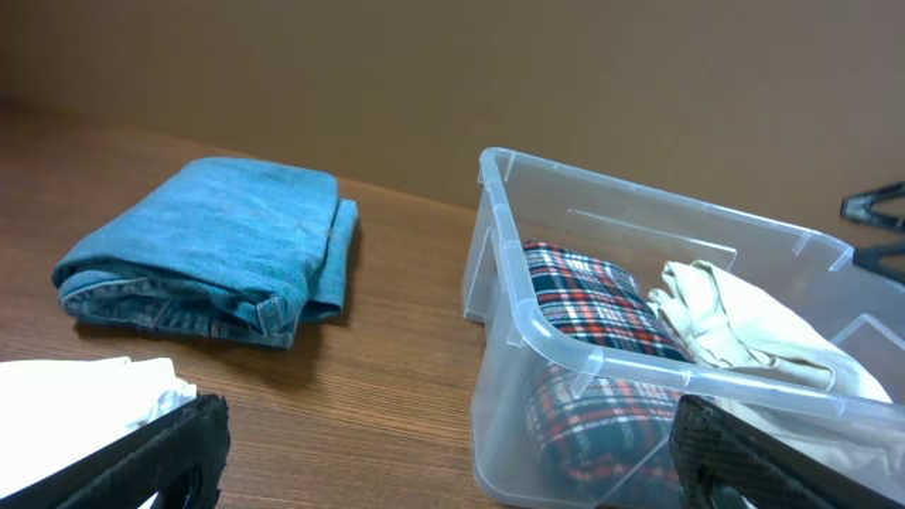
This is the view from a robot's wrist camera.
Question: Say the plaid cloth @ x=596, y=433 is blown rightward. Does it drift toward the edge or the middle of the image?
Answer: the edge

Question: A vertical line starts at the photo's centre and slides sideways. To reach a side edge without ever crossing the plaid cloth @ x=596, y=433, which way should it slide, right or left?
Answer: left

